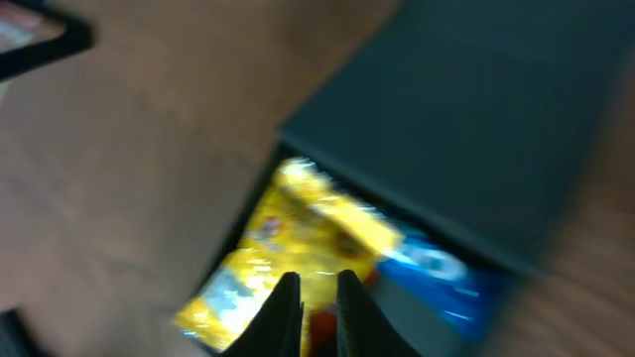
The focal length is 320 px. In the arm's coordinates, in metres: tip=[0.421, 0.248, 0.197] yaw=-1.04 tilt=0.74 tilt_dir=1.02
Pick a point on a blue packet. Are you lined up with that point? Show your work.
Blue packet: pixel (459, 288)
Spot straight below the gripper: (400, 265)
Gap right in the picture: about 0.039 m
Gap up in the picture: about -0.014 m
Picture right, in the arm's axes = (cos(yaw), sin(yaw)) = (cos(-1.04), sin(-1.04)) = (0.506, -0.862)
Picture up, in the arm's axes = (-sin(yaw), cos(yaw)) = (0.862, 0.506)
Move = gap right * picture right + gap up * picture up = 0.039 * (0.506, -0.862) + (-0.014) * (0.862, 0.506) = (0.008, -0.041) m
Target = tip + move = (0.421, 0.248) + (0.008, -0.041) = (0.429, 0.207) m
Length of the move = sqrt(0.008^2 + (-0.041)^2) = 0.042 m
Lined up (within 0.02 m)? 0.042 >= 0.02, so no
